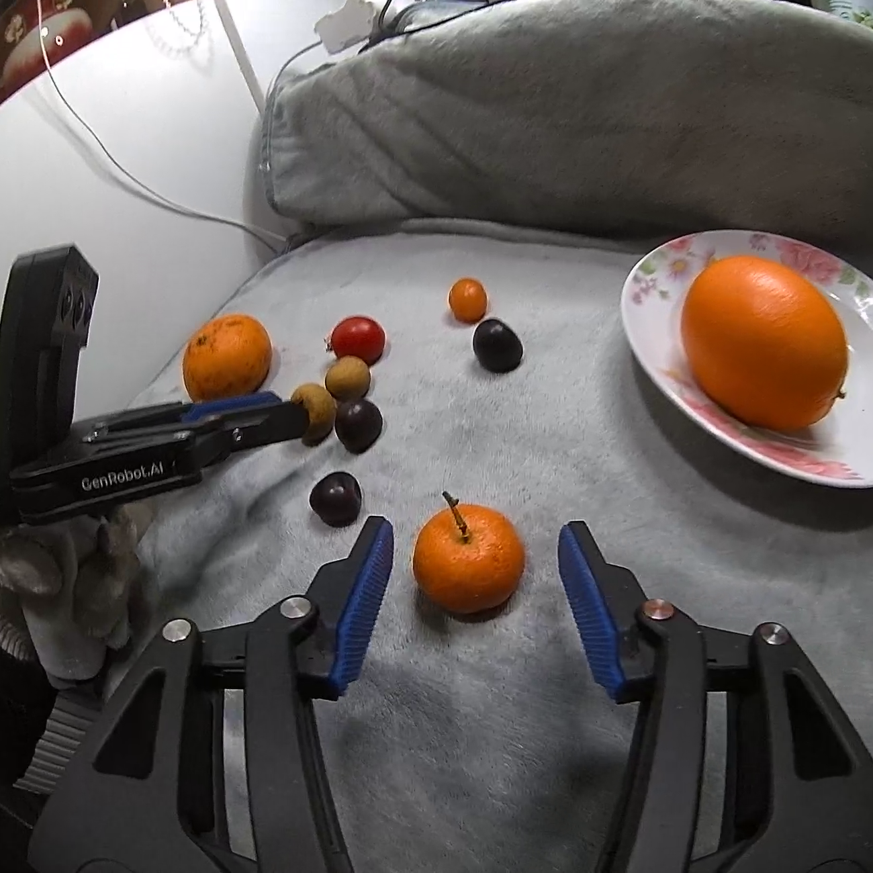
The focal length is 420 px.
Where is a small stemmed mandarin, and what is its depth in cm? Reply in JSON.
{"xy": [469, 568], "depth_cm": 12.0}
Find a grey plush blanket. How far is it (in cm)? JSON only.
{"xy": [536, 705], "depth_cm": 10.7}
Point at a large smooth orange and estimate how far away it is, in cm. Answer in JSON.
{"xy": [765, 343], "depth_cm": 11.3}
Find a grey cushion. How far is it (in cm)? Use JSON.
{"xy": [604, 121], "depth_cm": 19.6}
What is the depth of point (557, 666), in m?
0.114
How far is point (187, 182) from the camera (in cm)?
31.0
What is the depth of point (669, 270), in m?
0.198
